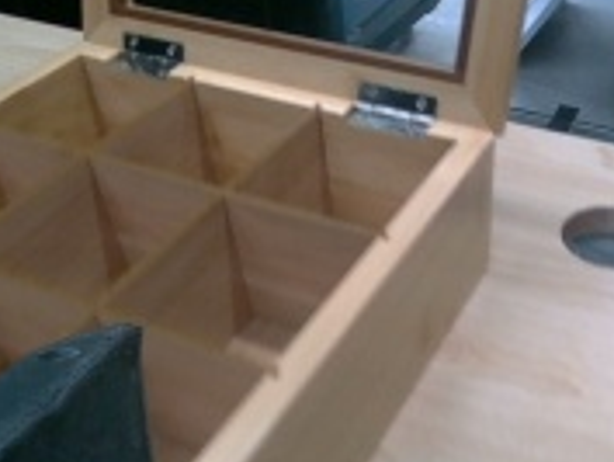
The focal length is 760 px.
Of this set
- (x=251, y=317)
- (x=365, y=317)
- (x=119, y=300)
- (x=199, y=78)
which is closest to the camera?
(x=365, y=317)

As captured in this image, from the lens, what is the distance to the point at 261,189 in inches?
12.55

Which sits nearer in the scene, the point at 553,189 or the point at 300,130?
the point at 300,130

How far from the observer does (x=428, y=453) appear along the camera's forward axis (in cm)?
27.7

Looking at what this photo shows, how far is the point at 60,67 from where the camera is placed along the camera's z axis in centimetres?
40.1

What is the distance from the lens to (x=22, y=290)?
0.898 feet

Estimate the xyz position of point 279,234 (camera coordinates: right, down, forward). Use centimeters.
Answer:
(-0.9, 0.2, 29.3)

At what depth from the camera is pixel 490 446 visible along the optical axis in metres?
0.275

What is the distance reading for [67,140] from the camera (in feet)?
1.343

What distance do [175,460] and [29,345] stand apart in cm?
6.6

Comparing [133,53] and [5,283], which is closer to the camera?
[5,283]

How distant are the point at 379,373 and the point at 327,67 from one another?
14.8 cm

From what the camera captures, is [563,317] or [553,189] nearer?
[563,317]

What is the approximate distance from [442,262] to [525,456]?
0.082 metres

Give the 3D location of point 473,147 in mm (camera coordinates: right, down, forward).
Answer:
(68, -34, 304)

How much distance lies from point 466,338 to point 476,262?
3.8 cm

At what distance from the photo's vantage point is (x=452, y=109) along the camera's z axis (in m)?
0.319

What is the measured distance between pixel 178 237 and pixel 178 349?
0.175 ft

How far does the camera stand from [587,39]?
195.7 centimetres

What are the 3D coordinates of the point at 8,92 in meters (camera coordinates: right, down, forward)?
(-0.134, -0.062, 0.384)

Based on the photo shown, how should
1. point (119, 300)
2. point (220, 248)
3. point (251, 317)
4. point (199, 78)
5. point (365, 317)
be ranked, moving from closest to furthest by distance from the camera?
point (365, 317) → point (119, 300) → point (220, 248) → point (251, 317) → point (199, 78)

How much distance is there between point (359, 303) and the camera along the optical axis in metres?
0.233

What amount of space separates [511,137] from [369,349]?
0.236 metres
